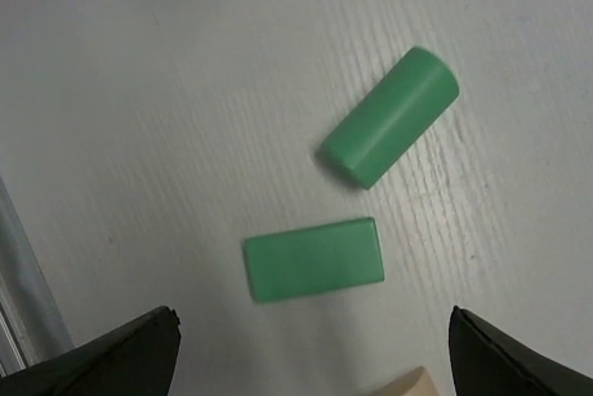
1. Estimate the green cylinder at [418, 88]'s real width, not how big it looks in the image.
2.8 cm
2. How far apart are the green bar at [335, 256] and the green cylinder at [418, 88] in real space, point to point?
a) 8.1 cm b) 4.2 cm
a) 8.1 cm
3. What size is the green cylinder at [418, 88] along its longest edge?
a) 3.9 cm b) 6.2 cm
b) 6.2 cm
